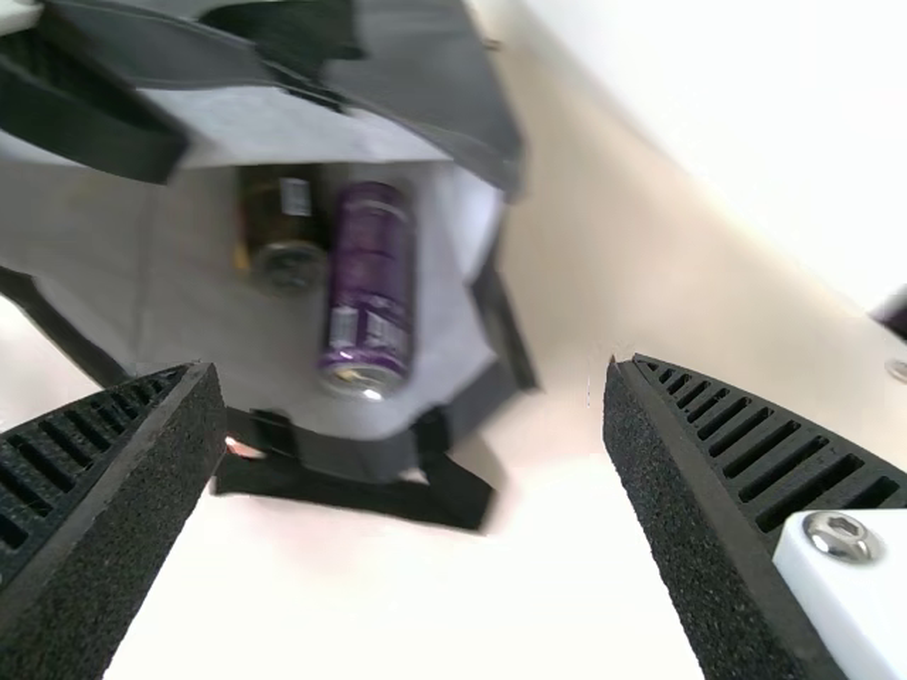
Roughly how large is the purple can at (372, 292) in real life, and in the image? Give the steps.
Actual size ≈ 15.4 cm
Edges: (361, 397), (384, 184)
Size in the image = √((384 - 361)² + (397 - 184)²) = 214 px
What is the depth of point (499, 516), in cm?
34.7
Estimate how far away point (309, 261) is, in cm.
39.7
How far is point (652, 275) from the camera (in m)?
0.406
